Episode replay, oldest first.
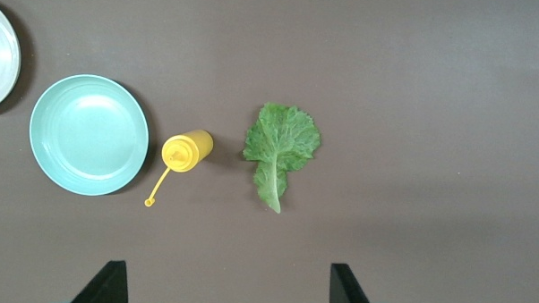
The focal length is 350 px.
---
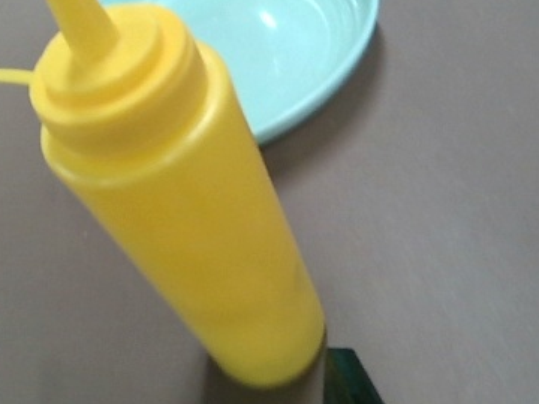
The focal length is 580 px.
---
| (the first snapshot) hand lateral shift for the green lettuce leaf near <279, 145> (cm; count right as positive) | 5.5 |
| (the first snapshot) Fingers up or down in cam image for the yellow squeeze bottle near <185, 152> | up |
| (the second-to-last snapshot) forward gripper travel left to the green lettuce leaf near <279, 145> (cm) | 39.6 |
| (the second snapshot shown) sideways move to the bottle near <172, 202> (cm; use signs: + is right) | 0.5 |
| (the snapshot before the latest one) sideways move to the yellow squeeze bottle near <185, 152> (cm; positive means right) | -7.2 |
